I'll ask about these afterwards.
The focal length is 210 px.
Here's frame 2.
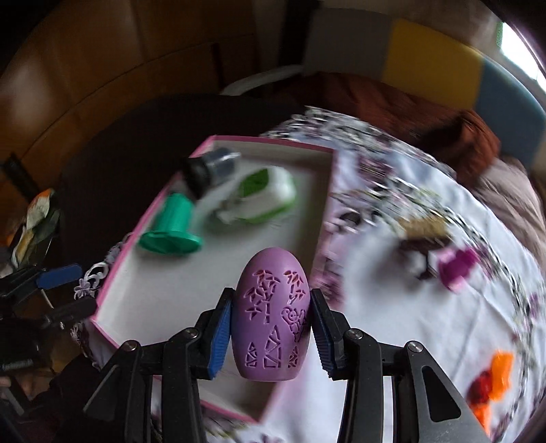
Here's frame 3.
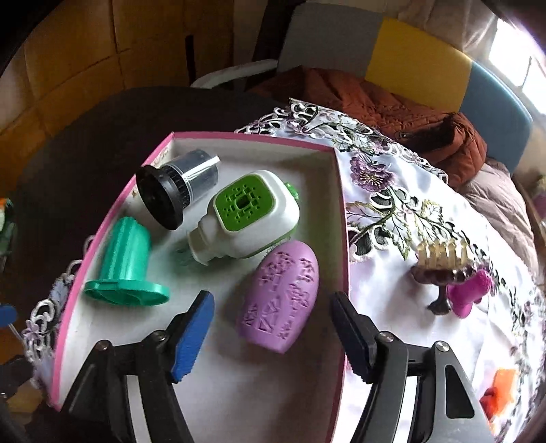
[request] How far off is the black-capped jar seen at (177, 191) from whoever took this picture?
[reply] It's about 13.5 centimetres away.
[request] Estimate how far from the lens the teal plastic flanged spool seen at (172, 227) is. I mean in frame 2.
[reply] It's 18.7 centimetres away.
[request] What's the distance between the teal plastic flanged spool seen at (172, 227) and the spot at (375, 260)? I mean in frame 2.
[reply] Straight line: 20.5 centimetres.
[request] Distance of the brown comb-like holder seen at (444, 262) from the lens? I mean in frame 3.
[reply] It's about 12.2 centimetres away.
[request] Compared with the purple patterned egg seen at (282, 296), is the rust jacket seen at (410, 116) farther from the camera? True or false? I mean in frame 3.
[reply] true
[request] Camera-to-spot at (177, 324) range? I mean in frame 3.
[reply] The spot at (177, 324) sits about 8.2 centimetres away.
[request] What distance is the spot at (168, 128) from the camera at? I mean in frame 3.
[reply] 27.1 centimetres, roughly.
